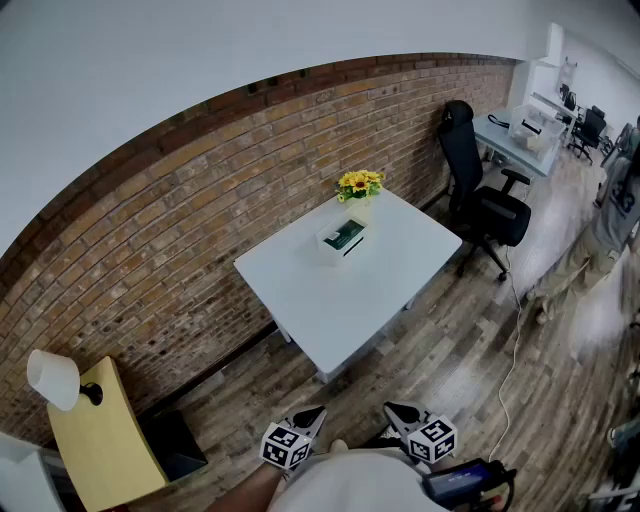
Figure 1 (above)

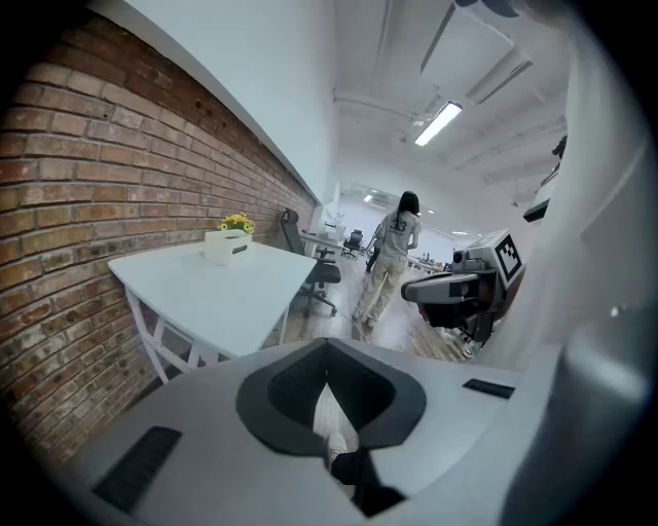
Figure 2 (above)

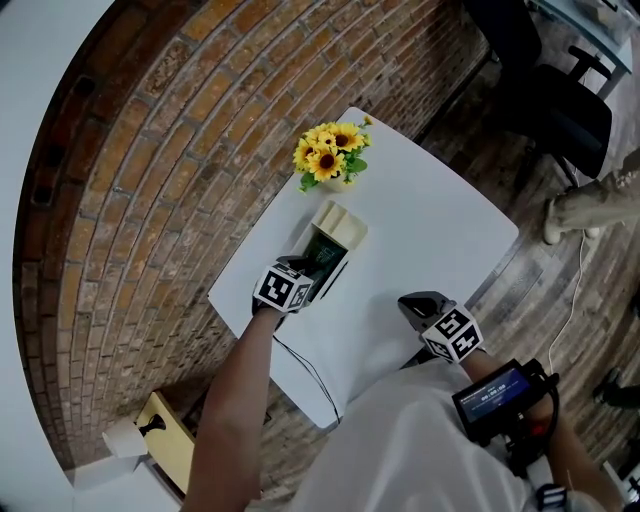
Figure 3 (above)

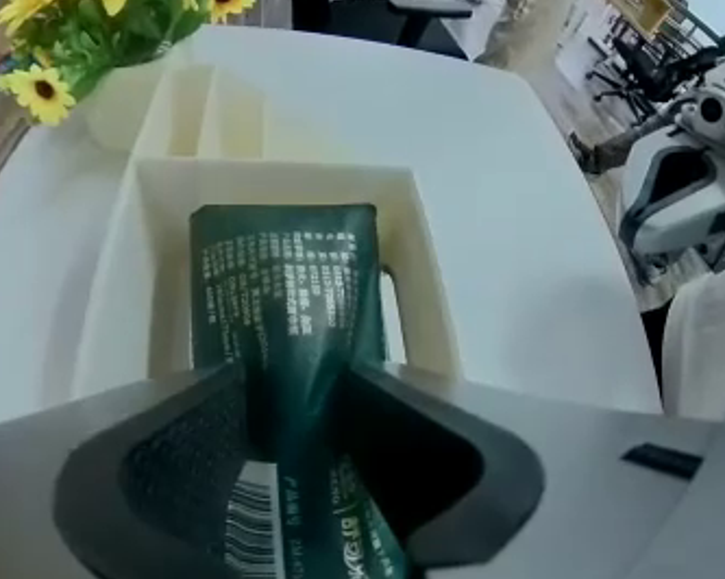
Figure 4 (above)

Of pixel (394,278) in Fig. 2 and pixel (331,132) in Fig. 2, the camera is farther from pixel (331,132) in Fig. 2.
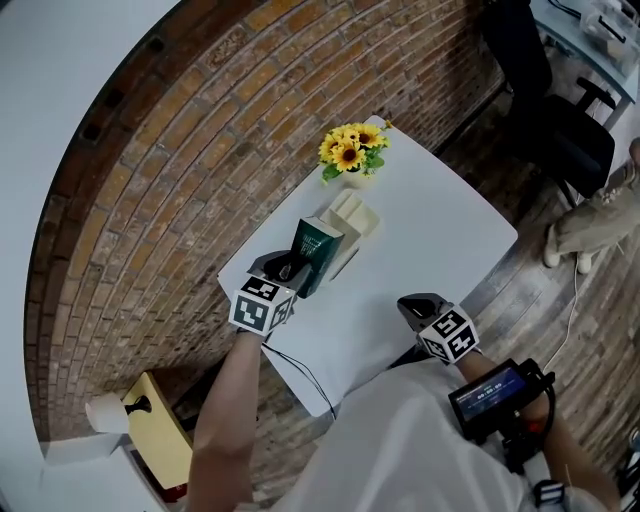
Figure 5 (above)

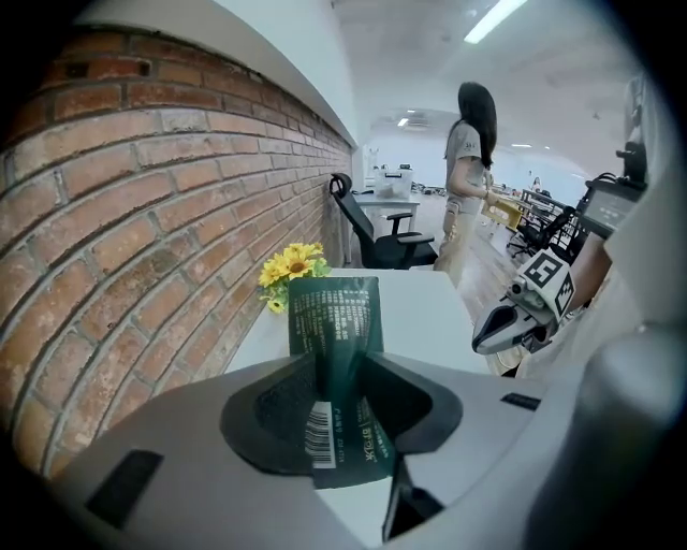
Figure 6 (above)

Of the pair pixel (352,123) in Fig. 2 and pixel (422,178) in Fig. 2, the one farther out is pixel (422,178) in Fig. 2.
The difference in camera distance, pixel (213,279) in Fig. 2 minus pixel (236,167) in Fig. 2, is -0.4 m.
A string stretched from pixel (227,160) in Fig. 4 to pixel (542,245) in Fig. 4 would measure 0.3 m.
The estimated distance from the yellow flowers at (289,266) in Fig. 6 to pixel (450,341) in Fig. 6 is 0.4 m.
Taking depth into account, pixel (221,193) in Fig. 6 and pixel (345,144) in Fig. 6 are 2.1 m apart.
